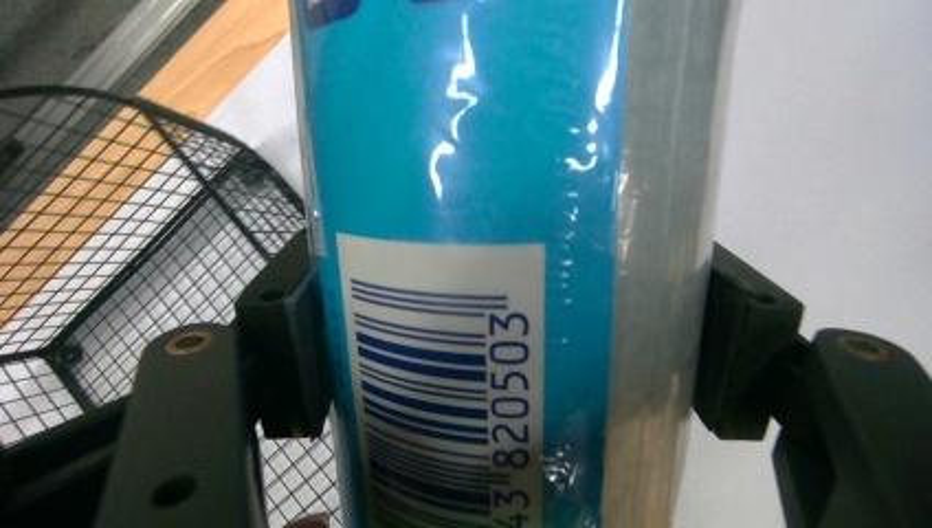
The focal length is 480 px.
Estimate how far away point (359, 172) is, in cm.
6.4
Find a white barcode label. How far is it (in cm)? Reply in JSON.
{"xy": [440, 386], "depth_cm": 6.7}
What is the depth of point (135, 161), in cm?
30.6
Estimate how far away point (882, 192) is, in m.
0.268
